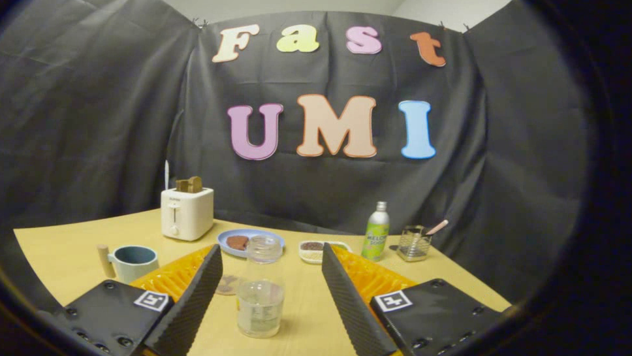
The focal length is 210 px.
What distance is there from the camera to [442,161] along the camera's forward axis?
31.60 inches

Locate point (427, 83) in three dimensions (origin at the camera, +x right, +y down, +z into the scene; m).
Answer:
(0.590, -0.516, 0.874)

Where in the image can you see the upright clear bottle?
(260, 289)

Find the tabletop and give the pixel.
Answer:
(309, 347)

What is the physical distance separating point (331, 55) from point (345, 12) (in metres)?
0.512

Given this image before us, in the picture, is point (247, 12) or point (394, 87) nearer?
point (394, 87)

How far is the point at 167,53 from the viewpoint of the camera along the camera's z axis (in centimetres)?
85.9

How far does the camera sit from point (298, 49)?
98.4cm

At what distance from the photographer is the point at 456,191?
30.54 inches

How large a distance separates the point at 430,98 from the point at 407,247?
785mm

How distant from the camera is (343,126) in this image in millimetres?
912

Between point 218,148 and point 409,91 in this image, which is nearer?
point 409,91

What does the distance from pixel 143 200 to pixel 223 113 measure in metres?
0.709

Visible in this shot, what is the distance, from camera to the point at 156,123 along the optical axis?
901 mm

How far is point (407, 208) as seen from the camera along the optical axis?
0.831 metres

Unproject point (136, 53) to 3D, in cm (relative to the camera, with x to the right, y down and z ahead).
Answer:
(-92.3, -75.8, 63.5)

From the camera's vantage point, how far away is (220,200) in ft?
3.364

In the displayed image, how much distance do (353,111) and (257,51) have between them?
0.725m

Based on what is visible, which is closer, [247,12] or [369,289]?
[369,289]
